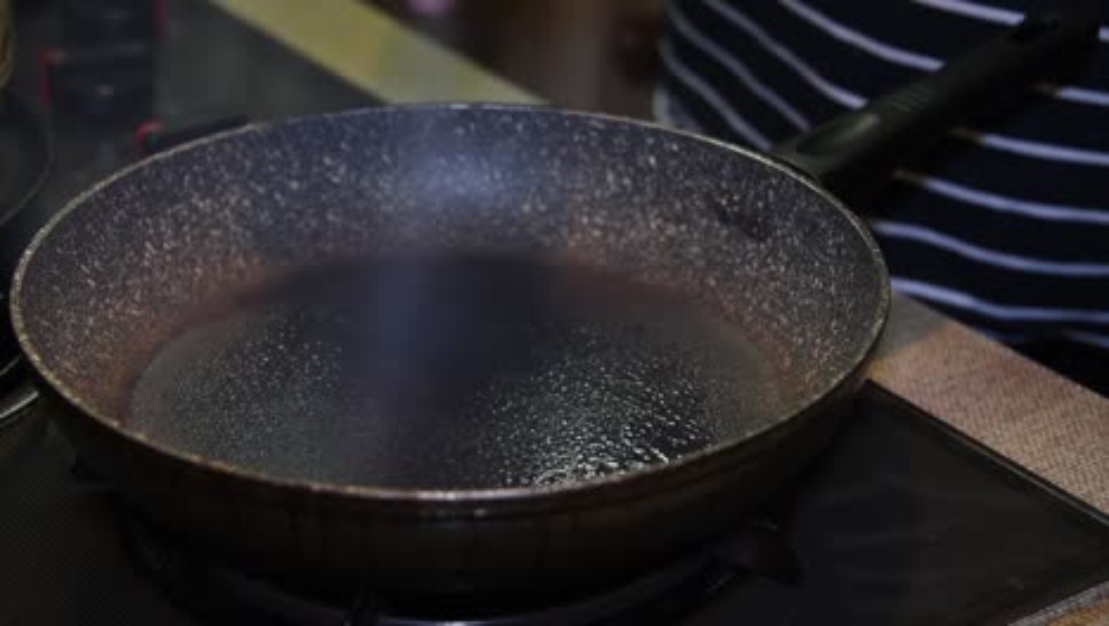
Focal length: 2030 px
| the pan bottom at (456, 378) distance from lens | 68.9 centimeters. |
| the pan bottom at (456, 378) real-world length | 21.6 centimeters. |
